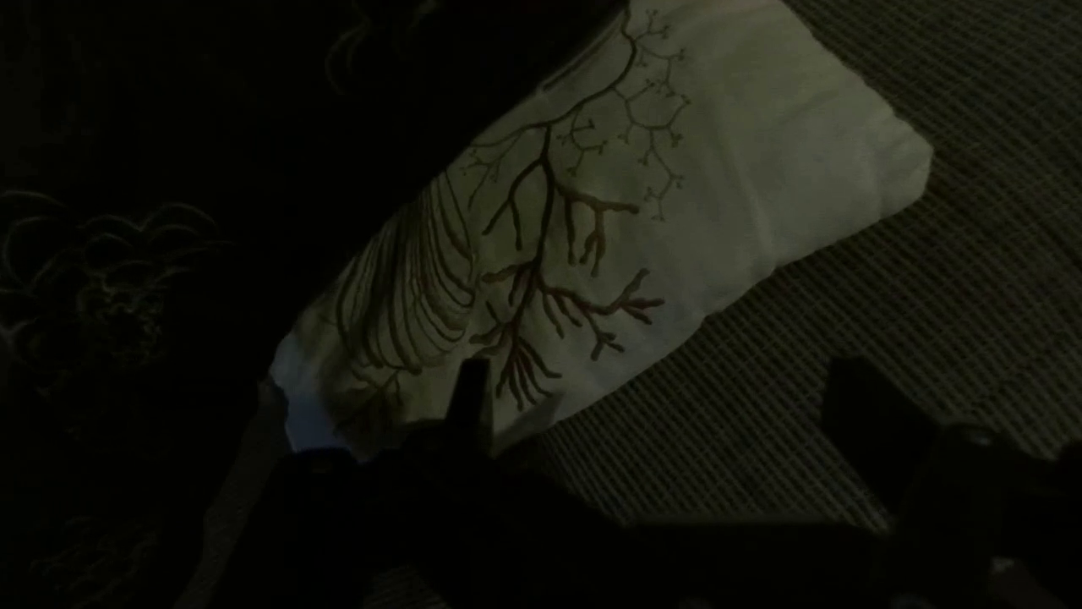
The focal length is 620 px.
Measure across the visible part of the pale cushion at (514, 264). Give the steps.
Real size ≈ 35.4 cm
Edges: (287, 407), (838, 60)
Size in pixels = √((838 - 287)² + (407 - 60)²) = 651 px
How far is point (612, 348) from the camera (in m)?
0.30
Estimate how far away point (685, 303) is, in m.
0.28
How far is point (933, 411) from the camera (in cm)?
27.0
